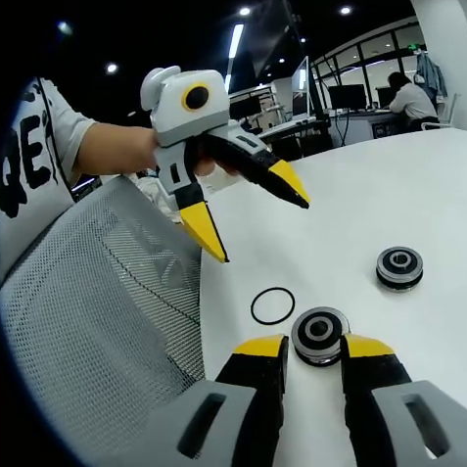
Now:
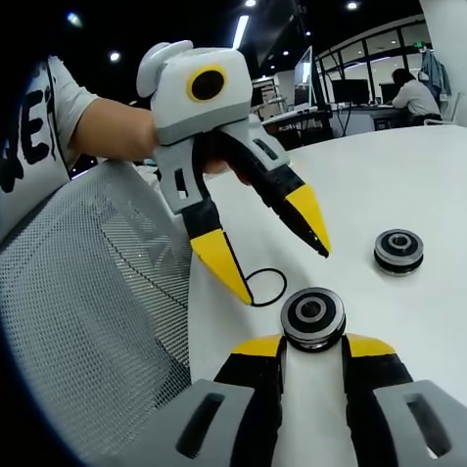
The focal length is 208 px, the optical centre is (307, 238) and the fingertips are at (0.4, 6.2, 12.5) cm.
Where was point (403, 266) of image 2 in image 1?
[404, 283]
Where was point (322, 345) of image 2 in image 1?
[329, 360]
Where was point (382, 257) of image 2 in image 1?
[384, 276]
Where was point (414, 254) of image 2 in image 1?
[414, 271]
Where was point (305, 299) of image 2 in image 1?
[314, 318]
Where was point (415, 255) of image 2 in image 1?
[415, 272]
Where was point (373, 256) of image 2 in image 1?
[375, 275]
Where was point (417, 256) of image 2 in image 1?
[417, 273]
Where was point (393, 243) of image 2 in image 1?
[394, 261]
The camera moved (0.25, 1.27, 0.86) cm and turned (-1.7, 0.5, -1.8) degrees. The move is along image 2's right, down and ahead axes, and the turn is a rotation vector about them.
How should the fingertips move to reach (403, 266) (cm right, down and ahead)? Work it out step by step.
Match in image 1: (404, 283)
Lens distortion: too large to triangulate
Depth ≈ 14.8 cm
Right of the camera ≈ 7.4 cm
Down from the camera ≈ 2.2 cm
From the fingertips = (right, down, depth) - fingertips = (7.4, 2.2, 14.8) - (0.4, 6.2, 12.5) = (7.0, -4.0, 2.3) cm
Would closing now pinch that exact spot? no
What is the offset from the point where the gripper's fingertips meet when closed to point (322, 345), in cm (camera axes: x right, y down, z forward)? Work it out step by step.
Match in image 1: (329, 360)
Lens distortion: too large to triangulate
Depth ≈ 11.7 cm
Right of the camera ≈ 0.9 cm
Down from the camera ≈ 6.7 cm
From the fingertips = (right, down, depth) - fingertips = (0.9, 6.7, 11.7) - (0.4, 6.2, 12.5) = (0.5, 0.5, -0.8) cm
Would closing now pinch that exact spot? yes
